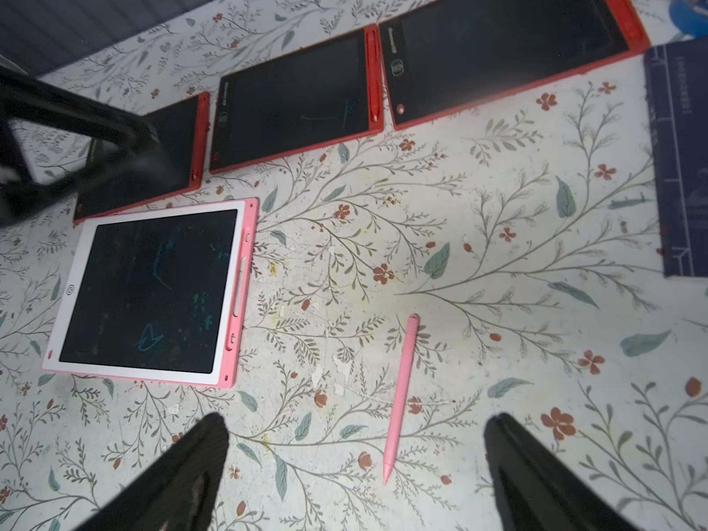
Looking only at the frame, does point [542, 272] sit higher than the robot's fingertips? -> Yes.
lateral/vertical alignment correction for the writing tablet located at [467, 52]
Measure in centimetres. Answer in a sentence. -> Correction is 10.4cm to the right and 12.9cm up.
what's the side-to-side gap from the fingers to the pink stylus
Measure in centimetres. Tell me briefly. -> 2.9cm to the right or so.
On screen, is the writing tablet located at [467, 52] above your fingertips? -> Yes.
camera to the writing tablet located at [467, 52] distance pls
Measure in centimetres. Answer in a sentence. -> The writing tablet located at [467, 52] sits about 30.0cm away.
